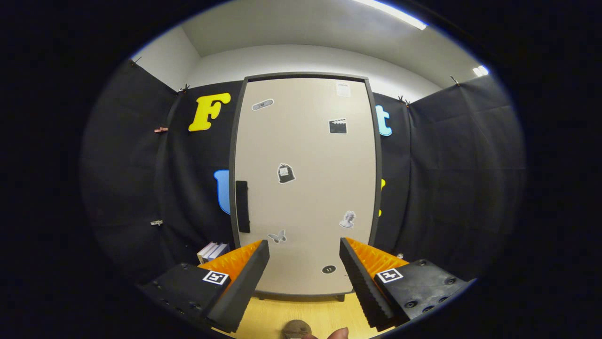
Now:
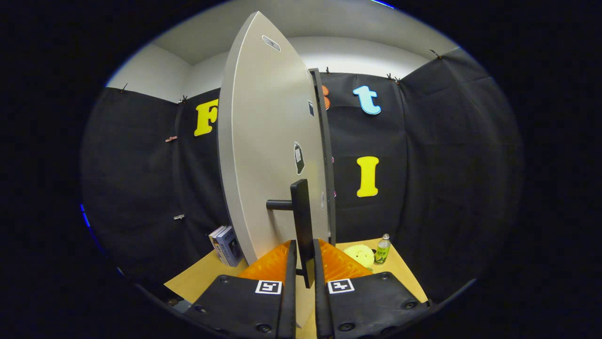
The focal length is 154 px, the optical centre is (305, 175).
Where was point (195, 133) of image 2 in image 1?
[190, 128]
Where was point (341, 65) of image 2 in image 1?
hidden
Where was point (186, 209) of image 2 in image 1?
[165, 215]
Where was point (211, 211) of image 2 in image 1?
[194, 221]
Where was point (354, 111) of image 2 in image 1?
hidden
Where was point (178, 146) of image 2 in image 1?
[167, 140]
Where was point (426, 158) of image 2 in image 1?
[427, 182]
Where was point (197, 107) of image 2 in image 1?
[198, 99]
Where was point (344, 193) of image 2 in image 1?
hidden
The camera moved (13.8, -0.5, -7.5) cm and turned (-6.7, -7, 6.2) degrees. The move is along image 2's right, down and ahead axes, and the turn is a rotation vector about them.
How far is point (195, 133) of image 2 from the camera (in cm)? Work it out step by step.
Same point in image 1: (190, 128)
Lens distortion: too large to triangulate
Depth by eye ≈ 91.4 cm
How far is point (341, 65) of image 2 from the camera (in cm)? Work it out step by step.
Same point in image 1: hidden, so can't triangulate
Depth by eye ≈ 89.7 cm
